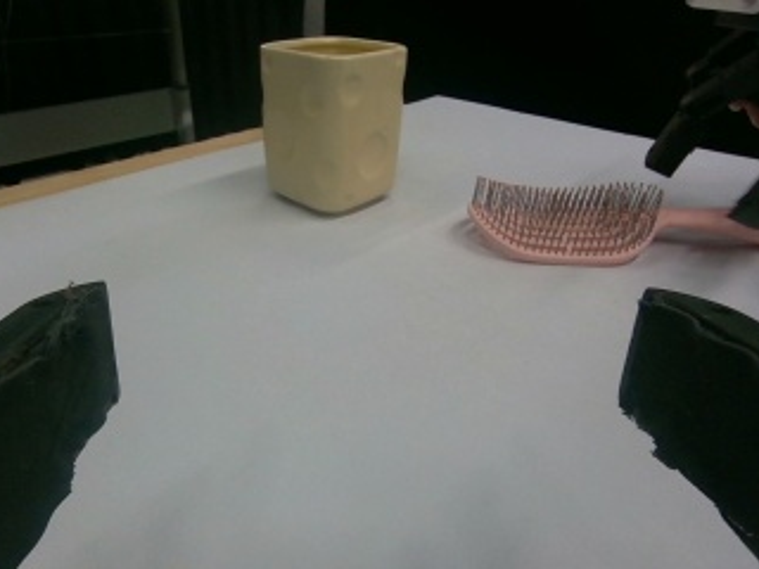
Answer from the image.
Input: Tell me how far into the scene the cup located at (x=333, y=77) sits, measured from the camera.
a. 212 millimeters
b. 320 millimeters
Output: b
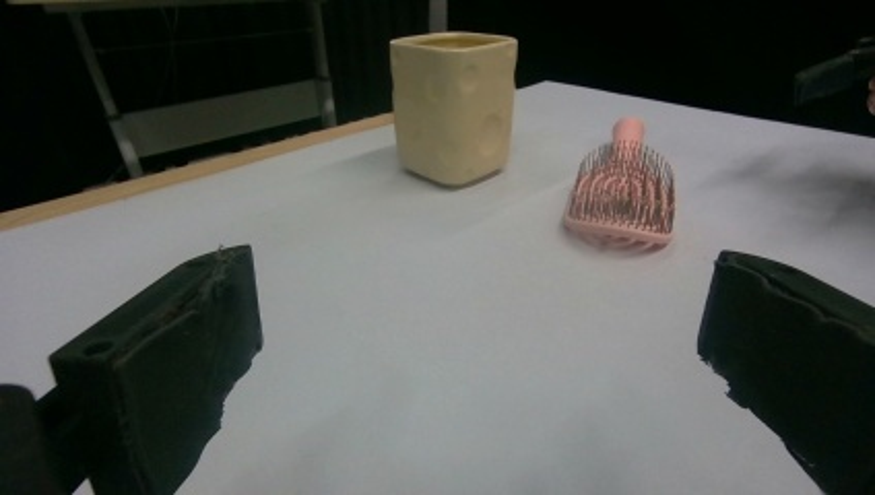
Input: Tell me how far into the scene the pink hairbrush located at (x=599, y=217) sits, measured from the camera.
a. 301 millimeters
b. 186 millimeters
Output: a
